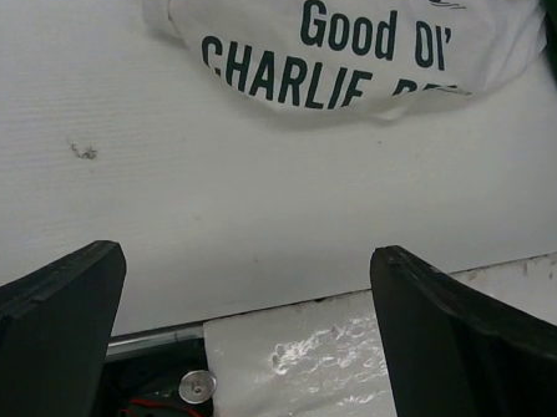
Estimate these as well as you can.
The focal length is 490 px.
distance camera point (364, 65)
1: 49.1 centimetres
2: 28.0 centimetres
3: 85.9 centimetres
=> 2
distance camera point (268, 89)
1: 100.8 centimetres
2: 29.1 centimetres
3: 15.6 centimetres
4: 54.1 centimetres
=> 2
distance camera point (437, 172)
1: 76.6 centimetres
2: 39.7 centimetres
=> 2
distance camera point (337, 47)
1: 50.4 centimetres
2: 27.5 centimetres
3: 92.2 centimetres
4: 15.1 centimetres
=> 2
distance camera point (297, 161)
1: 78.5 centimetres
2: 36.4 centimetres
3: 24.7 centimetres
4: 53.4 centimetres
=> 2
